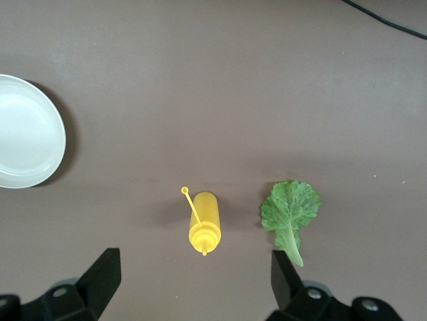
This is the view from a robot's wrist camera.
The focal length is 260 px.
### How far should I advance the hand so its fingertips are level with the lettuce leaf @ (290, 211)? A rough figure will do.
About 33cm, forward only.

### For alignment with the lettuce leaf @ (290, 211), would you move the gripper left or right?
Right for the lettuce leaf @ (290, 211).

